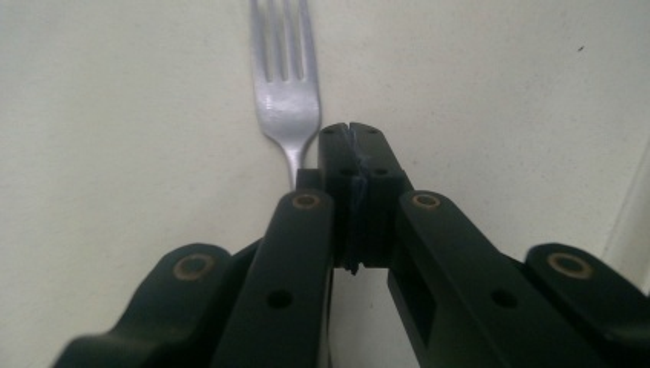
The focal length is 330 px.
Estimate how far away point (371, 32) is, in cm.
12.9
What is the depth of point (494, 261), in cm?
6.1
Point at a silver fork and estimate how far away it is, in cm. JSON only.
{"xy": [285, 78], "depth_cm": 12.4}
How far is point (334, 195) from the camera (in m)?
0.086
